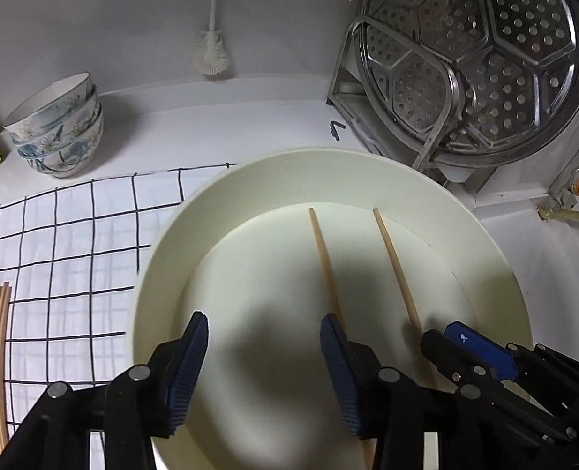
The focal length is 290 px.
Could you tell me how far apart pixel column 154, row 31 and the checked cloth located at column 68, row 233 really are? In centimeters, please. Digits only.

27.0

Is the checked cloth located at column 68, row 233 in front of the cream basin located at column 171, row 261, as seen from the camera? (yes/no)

No

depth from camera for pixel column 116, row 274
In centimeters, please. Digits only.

21.6

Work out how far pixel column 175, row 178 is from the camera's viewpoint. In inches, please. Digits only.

10.0

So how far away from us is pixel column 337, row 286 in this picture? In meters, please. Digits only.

0.223

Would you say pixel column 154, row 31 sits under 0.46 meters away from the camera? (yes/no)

Yes

